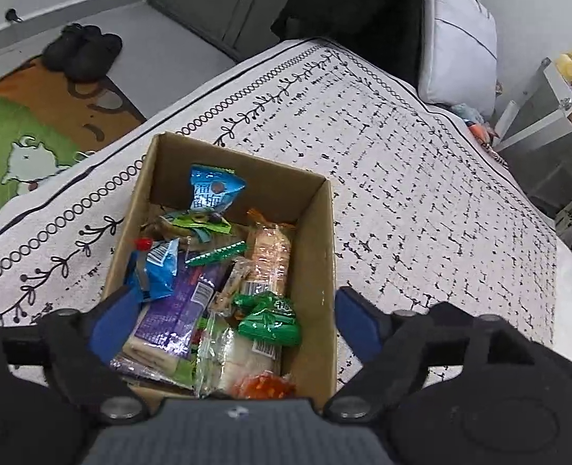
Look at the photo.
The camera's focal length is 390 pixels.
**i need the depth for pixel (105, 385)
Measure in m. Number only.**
0.065

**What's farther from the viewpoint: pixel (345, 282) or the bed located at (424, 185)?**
bed located at (424, 185)

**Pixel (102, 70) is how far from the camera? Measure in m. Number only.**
1.024

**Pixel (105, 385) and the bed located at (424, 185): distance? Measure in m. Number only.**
0.558

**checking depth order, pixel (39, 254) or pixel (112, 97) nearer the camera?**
pixel (39, 254)

